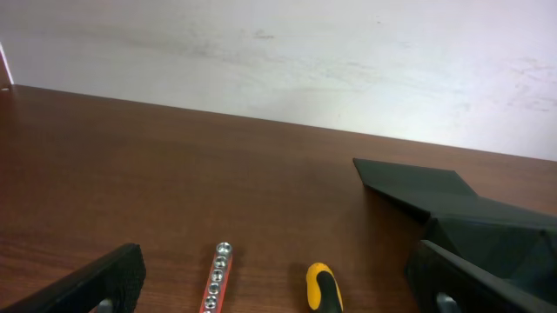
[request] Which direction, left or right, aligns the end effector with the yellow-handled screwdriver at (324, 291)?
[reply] right
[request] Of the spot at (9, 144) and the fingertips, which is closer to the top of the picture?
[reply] the spot at (9, 144)
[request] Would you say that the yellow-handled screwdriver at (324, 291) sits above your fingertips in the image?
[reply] no
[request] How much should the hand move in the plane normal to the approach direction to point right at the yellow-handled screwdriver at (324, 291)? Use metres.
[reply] right: 0.039 and down: 0.139
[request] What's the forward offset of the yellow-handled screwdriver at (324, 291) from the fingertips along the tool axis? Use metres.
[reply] 0.096
